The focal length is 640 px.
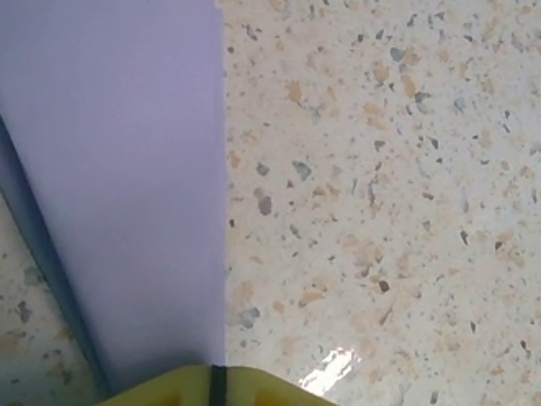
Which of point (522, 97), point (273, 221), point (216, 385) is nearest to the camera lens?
point (216, 385)

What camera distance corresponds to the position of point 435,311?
12.2cm

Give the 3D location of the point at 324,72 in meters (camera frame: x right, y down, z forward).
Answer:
(0.010, -0.024, 0.116)

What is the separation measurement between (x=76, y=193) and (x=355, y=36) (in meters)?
0.06

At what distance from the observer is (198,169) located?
99 mm

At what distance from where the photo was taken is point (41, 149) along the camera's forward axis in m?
0.09

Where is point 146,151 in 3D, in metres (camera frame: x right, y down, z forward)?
(-0.018, -0.008, 0.093)

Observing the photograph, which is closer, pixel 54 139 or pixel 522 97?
pixel 54 139

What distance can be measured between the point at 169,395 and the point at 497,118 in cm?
9.2

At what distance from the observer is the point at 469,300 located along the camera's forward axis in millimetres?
126

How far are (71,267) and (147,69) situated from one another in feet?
0.10

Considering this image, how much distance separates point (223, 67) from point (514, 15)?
7.5 cm

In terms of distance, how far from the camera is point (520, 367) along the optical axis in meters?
0.13

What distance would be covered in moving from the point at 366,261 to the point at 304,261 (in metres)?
0.01

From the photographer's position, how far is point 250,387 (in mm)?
84

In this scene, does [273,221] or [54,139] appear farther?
[273,221]

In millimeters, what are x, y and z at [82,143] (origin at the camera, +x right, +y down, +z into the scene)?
(-27, -8, 88)

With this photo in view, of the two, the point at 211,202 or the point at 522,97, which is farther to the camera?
the point at 522,97

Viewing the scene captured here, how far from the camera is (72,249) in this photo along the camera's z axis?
8.7 centimetres

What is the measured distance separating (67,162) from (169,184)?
1.6 centimetres

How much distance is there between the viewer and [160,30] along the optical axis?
0.10 metres

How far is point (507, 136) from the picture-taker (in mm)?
138

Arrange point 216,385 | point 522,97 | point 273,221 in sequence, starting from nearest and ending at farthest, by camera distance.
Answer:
point 216,385 < point 273,221 < point 522,97
